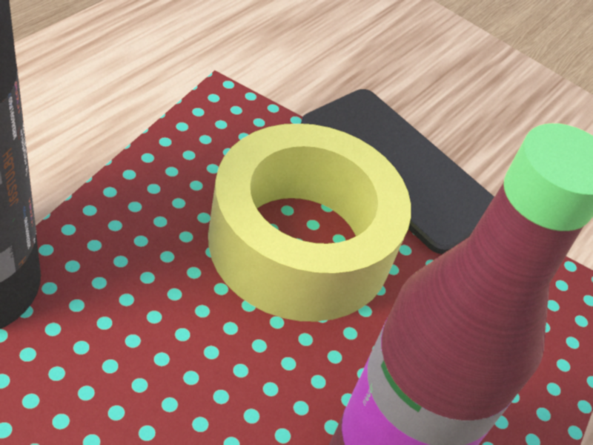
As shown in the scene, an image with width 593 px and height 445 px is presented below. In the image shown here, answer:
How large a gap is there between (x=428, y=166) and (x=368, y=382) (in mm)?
248

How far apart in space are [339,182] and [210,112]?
0.387 feet

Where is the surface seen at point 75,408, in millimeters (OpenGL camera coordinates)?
(-113, -95, -412)

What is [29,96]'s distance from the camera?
0.550 m

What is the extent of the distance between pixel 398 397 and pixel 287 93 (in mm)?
326

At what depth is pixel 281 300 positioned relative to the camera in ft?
1.499

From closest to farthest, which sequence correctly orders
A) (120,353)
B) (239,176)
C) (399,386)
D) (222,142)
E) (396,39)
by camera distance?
(399,386), (120,353), (239,176), (222,142), (396,39)

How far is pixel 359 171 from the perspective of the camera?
49.3 centimetres

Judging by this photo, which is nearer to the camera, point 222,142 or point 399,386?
point 399,386

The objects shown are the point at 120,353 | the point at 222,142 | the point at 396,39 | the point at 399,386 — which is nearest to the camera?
the point at 399,386

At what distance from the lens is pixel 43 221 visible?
0.484 m

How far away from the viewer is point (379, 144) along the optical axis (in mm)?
566

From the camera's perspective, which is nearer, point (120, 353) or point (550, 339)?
point (120, 353)

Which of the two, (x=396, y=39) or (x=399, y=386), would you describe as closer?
(x=399, y=386)

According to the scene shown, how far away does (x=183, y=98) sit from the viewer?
575 mm

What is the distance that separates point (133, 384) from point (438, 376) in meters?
0.191

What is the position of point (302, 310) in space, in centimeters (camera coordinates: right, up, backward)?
(0.3, -5.0, -46.1)

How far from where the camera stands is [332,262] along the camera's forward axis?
440 mm

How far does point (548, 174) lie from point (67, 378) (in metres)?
0.283

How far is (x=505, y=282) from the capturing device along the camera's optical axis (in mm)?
271

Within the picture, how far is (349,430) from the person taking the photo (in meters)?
0.373

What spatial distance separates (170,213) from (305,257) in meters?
0.109

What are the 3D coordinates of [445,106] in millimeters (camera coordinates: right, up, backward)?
(115, 89, -620)
